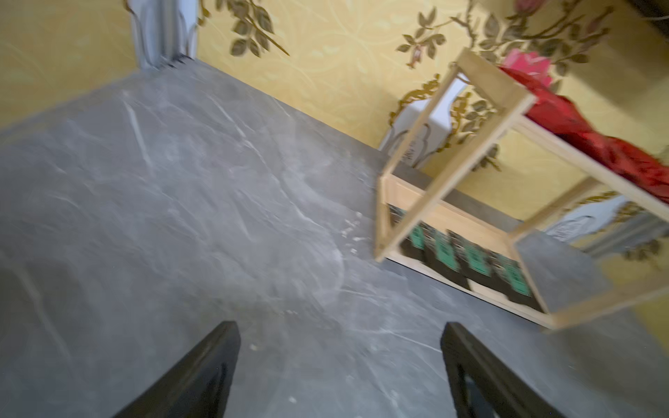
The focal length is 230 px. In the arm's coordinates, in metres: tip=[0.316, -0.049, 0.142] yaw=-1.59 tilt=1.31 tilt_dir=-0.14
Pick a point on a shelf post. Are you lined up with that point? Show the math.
Shelf post: at (440, 184)
Going straight down, the gripper lands at: (265, 399)
Gap right in the image ≈ 0.118 m
Gap up in the image ≈ 0.151 m
Image right, in the arm's axes = (cos(yaw), sin(yaw)) = (cos(-1.59), sin(-1.59)) = (-0.019, -1.000)
Image up, in the arm's axes = (-sin(yaw), cos(yaw)) = (1.000, -0.019)
Move = gap right × image right + gap up × image up = 0.118 × (-0.019, -1.000) + 0.151 × (1.000, -0.019) = (0.149, -0.121) m
Target = tip + move = (0.316, -0.049) + (0.149, -0.121) = (0.465, -0.170) m
Distance to move = √(0.149² + (-0.121)²) = 0.192 m
Lined up (within 0.02 m)? 0.192 ≥ 0.02, so no
